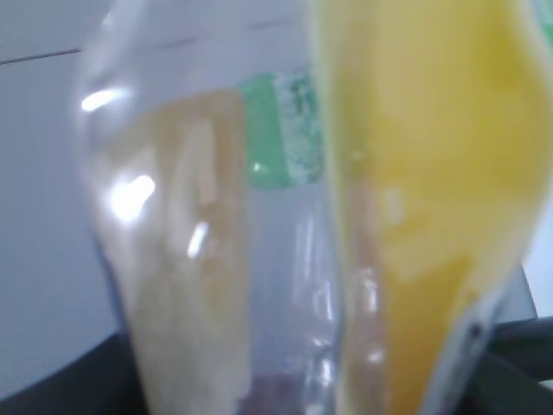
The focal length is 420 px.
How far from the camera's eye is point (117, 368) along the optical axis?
0.241 ft

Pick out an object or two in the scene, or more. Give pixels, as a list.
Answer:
- bottle [259,259]

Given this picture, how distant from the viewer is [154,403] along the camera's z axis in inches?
3.17

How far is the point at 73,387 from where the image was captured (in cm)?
6.7

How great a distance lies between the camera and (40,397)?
6.4 cm
